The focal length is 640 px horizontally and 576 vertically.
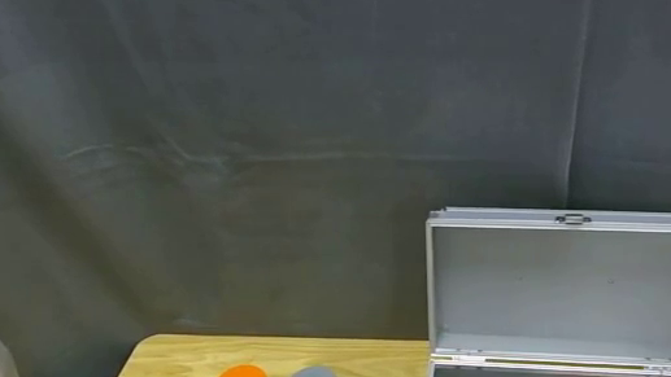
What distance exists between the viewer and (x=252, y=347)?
0.81 meters

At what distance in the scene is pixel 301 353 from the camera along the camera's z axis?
2.557 ft

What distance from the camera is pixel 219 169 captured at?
2.164 ft

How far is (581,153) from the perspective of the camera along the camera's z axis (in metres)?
0.58

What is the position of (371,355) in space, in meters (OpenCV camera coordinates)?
(0.042, 0.226, 0.754)

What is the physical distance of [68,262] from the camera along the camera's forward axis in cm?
74.4

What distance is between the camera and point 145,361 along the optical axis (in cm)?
81.7

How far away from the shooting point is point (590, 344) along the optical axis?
562 millimetres

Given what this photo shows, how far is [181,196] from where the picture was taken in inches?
27.36

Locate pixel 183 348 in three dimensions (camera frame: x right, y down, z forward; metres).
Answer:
(-0.189, 0.227, 0.826)

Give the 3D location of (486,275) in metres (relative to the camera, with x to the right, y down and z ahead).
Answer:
(0.141, 0.091, 0.580)

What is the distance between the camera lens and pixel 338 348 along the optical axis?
0.77 metres
